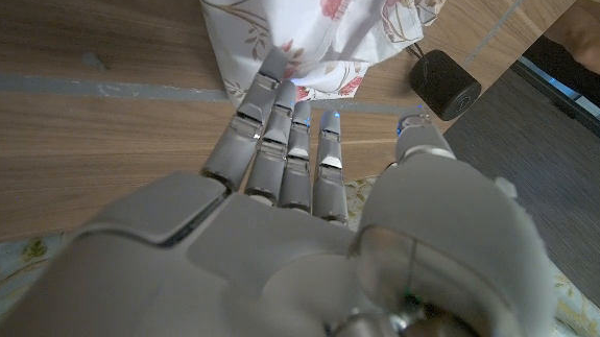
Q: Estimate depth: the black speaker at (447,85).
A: 39.5cm
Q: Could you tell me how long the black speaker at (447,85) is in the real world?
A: 12.0cm
